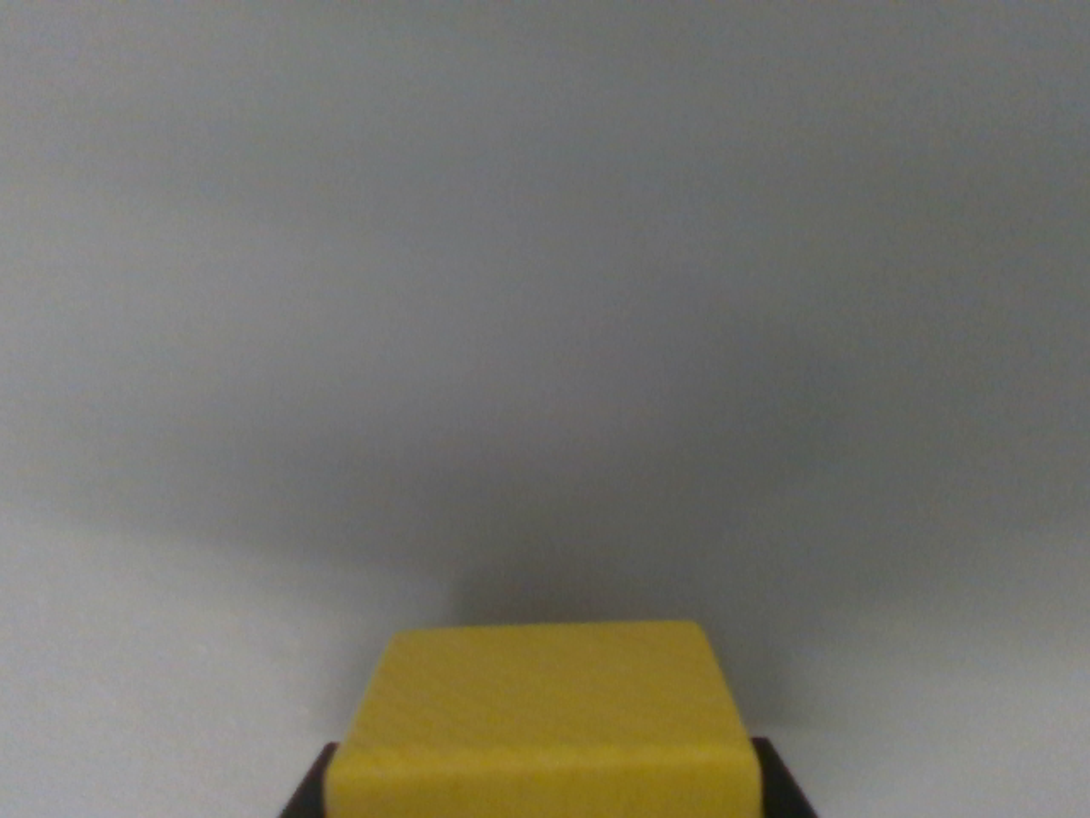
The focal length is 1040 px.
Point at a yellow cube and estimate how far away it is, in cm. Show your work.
Location: (610, 720)
Endpoints: (355, 720), (740, 720)
Span in the image = 740 - 355 = 385 px
True span ≈ 4.3 cm
Depth = focal length * true span / span in the image = 1040 * 4.3 / 385 = 11.6 cm
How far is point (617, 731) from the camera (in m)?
0.113
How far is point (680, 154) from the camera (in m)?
0.151
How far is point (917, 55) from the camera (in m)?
0.150
